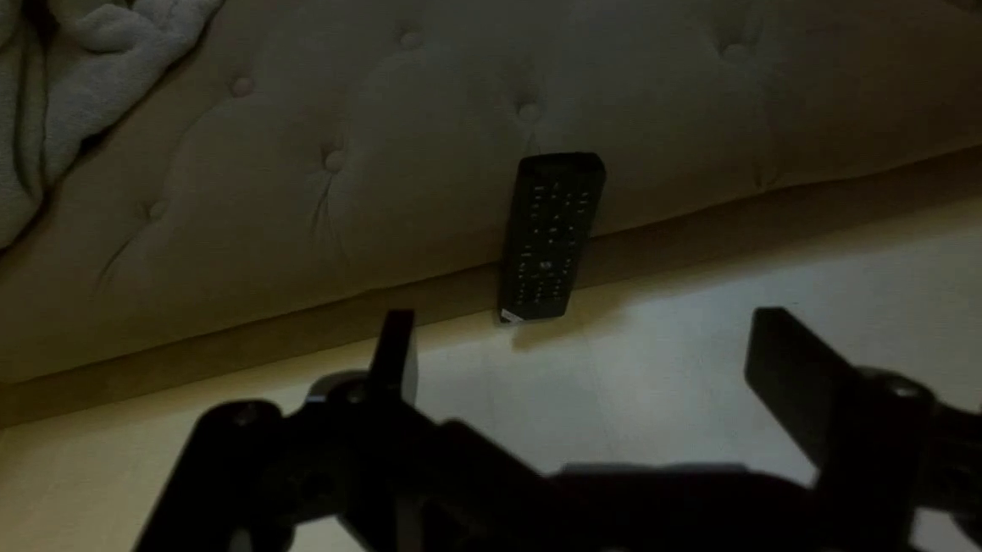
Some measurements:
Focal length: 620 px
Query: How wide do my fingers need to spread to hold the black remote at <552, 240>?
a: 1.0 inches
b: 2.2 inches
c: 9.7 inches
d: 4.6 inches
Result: b
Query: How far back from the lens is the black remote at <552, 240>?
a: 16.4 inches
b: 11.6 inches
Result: a
